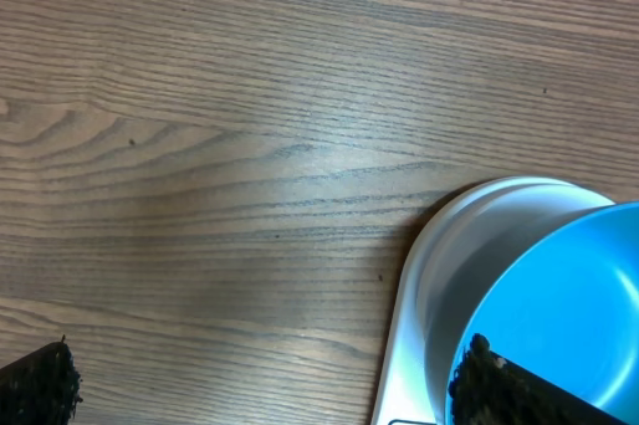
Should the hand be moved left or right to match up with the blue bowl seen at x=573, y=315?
right
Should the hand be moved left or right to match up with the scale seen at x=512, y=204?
right
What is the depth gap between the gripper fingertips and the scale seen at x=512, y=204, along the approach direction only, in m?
~0.124 m
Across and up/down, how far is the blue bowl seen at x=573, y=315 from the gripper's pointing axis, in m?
right by 0.172 m / down by 0.075 m
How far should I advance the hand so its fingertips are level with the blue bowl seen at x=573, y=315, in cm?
~11.3 cm
